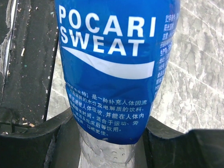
Prompt: Find the depth of the spot at [101, 165].
Response: Roughly 0.095 m

Prompt: At what distance from the camera does the blue-labelled bottle at pixel [109, 64] appear?
Response: Roughly 0.055 m

Prompt: Tell me the distance from the viewpoint to the spot at [221, 126].
Response: Roughly 0.242 m

